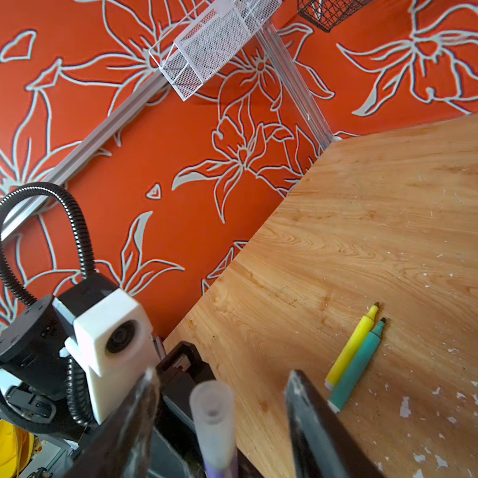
Operator: if the hand moves 12 cm straight ahead, does it still fall short of the yellow pen near column 351, row 349
Robot: Yep.
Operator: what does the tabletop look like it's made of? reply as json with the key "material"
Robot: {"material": "wood"}
Operator: Which way is the yellow pen near column 351, row 349 from the fingertips, left or right, and how far?
Robot: Right: 16.5 cm.
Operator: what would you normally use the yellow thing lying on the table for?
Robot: writing or drawing
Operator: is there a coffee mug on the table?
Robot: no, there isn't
